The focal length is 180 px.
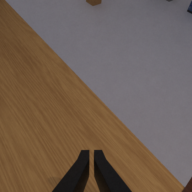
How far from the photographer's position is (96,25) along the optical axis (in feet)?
7.431

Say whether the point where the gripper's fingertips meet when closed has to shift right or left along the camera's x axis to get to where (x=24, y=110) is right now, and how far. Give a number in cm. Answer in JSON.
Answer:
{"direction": "left", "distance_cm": 14.5}

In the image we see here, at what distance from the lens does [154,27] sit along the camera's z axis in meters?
2.281

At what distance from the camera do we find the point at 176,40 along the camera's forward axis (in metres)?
2.130

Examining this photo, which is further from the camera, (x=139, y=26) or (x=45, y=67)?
(x=139, y=26)

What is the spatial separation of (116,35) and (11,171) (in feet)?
6.823

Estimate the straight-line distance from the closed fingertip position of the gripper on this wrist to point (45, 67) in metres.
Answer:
0.360

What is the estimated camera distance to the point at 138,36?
7.053 ft

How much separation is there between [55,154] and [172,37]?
2.245m

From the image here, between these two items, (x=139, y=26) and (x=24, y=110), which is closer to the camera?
(x=24, y=110)

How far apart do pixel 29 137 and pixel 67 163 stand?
0.297 ft

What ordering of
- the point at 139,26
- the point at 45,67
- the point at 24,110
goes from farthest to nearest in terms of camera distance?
the point at 139,26, the point at 45,67, the point at 24,110

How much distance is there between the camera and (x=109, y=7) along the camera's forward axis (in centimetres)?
256.1

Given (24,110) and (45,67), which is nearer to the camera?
(24,110)

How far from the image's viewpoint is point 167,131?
1374 millimetres

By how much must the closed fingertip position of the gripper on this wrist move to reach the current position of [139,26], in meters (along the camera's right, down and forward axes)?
(0.567, -0.942, 2.147)

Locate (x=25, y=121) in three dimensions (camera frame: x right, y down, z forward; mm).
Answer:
(-142, 50, 359)

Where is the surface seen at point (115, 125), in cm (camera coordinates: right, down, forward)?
(3.9, 5.9, 36.0)

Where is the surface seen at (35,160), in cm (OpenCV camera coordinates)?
(-10.6, 11.3, 31.2)

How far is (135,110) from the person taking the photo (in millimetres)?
1488

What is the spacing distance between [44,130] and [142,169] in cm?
19.4

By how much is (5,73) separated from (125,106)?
1.176 m

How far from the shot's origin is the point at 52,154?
1.047ft

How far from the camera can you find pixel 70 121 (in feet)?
1.189

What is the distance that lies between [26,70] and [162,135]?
3.912ft

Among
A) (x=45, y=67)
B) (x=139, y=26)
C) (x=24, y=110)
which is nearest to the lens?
(x=24, y=110)
